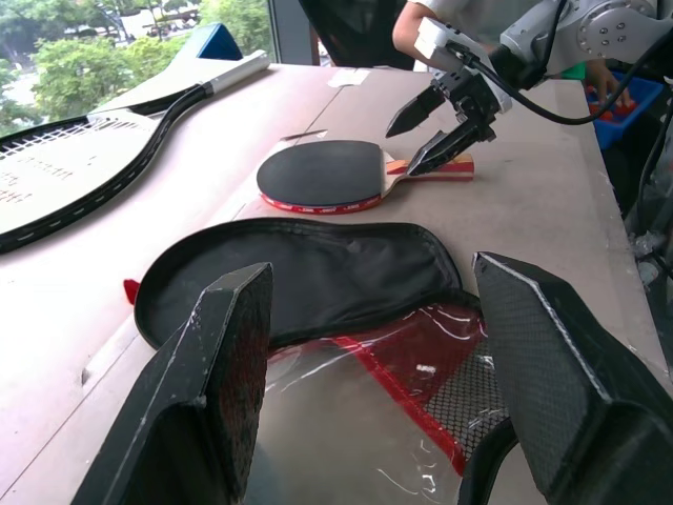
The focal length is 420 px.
**Estimate how far the spot at (533, 59) lies from the spot at (494, 101) in the physical scene.
(a) 6 cm
(b) 12 cm**
a

**Distance of the spot at (413, 177) from the lens?
(a) 48 cm
(b) 18 cm
(c) 11 cm
(d) 30 cm**
a

**Report the point-to-point distance between the spot at (228, 447) and the spot at (257, 286). Measure in cm. A rough figure will do.**
3 cm.

**depth of the spot at (228, 447)
(a) 19 cm
(b) 11 cm
(c) 6 cm
(d) 34 cm**
c

**Am I right that the spot at (257, 286) is closer to the camera than the spot at (533, 59), or not?
(a) No
(b) Yes**
b

**In this picture, how far from the camera is the spot at (63, 233)?
(a) 161 cm
(b) 22 cm
(c) 83 cm
(d) 43 cm**
d

